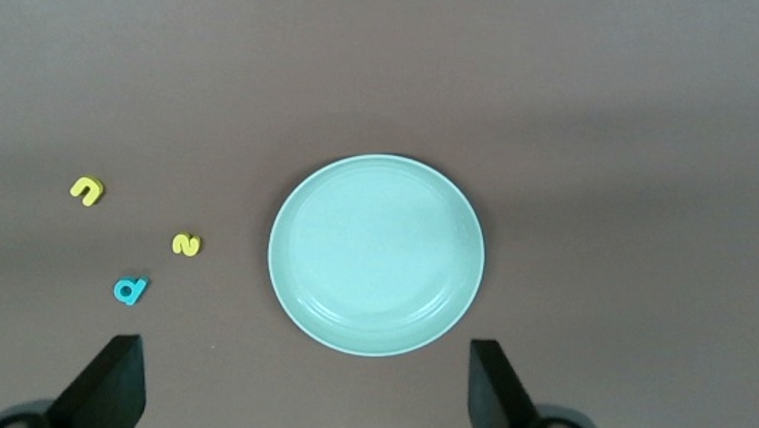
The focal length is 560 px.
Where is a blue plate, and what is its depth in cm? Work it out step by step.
Position in the image: (378, 241)
Edges: (269, 255), (483, 255)
Apparent span = 483 − 269 = 214 px
Real span ≈ 19.7 cm
Distance = focal length × real span / apparent span = 560 × 19.7 / 214 = 51.6 cm
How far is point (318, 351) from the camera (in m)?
0.554
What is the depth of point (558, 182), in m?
0.514
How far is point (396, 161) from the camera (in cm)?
49.2
